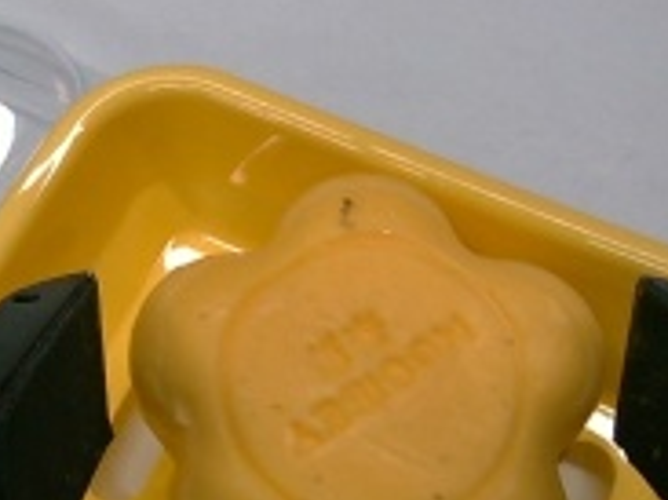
How far is pixel (633, 366) to pixel (469, 414), in m? Use a full sentence.

The actual distance between pixel (633, 366) and pixel (469, 414) is close to 0.020 m.

Judging from the image, how far is the yellow soap dish seen at (611, 264) from pixel (231, 468), in m? Use a full sentence.

A string stretched from the yellow soap dish seen at (611, 264) to pixel (231, 468) would measure 0.064 m.

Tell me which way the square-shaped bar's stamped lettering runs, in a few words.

The bar isn't square; it has rounded, flower-like lobes.

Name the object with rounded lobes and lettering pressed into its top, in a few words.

A bar of soap.

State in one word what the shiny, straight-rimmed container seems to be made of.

Plastic

